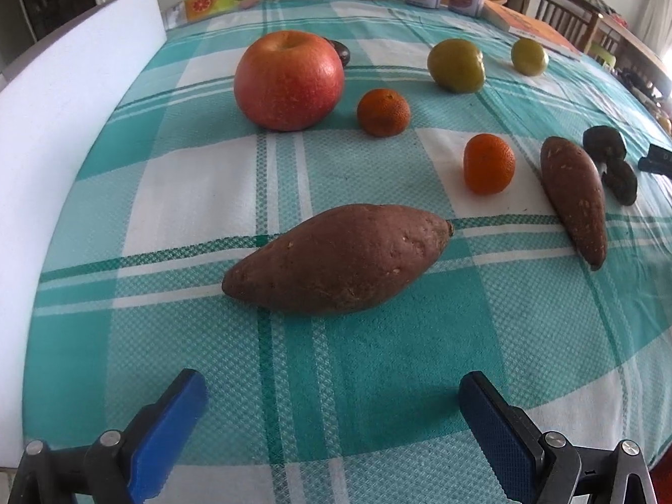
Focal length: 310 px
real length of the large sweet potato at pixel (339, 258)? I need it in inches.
2.9
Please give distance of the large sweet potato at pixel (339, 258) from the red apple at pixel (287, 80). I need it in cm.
10.5
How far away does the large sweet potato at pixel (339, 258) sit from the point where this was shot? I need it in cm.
9.9
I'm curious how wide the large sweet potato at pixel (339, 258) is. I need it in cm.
3.6
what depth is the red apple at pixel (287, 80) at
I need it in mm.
133
